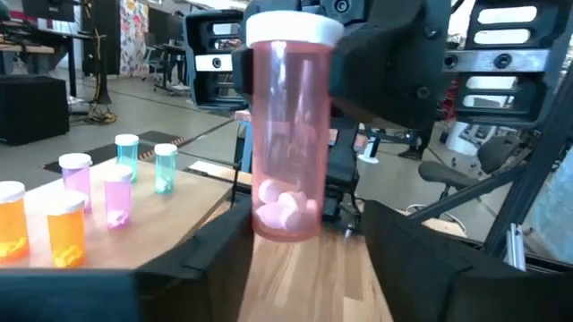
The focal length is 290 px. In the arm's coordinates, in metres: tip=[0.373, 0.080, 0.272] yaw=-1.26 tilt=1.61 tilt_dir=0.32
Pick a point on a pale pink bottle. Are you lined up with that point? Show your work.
Pale pink bottle: at (293, 37)
Where the gripper would land if it went straight down: below the picture
Gap right in the picture ≈ -0.019 m
Gap up in the picture ≈ -0.013 m (measured parallel to the ground, though from here the point appears above the landing spot)
Picture right, in the arm's axes = (cos(yaw), sin(yaw)) = (cos(-1.26), sin(-1.26)) = (0.306, -0.952)
Picture up, in the arm's axes = (-sin(yaw), cos(yaw)) = (0.952, 0.306)
Move = gap right · picture right + gap up · picture up = -0.019 · (0.306, -0.952) + (-0.013) · (0.952, 0.306) = (-0.018, 0.014) m
New position = tip + move = (0.373, 0.080) + (-0.018, 0.014) = (0.355, 0.094) m
Length of the move = √((-0.018)² + 0.014²) = 0.023 m
Lined up (within 0.02 m)? 0.023 ≥ 0.02, so no
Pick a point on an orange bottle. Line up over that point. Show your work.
Orange bottle: at (14, 249)
Where the gripper would land if it went straight down: below the picture
Gap right in the picture ≈ -0.217 m
Gap up in the picture ≈ 0.102 m
Picture right, in the arm's axes = (cos(yaw), sin(yaw)) = (cos(-1.26), sin(-1.26)) = (0.306, -0.952)
Picture up, in the arm's axes = (-sin(yaw), cos(yaw)) = (0.952, 0.306)
Move = gap right · picture right + gap up · picture up = -0.217 · (0.306, -0.952) + 0.102 · (0.952, 0.306) = (0.031, 0.238) m
New position = tip + move = (0.373, 0.080) + (0.031, 0.238) = (0.404, 0.318) m
Length of the move = √(0.031² + 0.238²) = 0.240 m
Lined up already (within 0.02 m)? 0.240 ≥ 0.02, so no
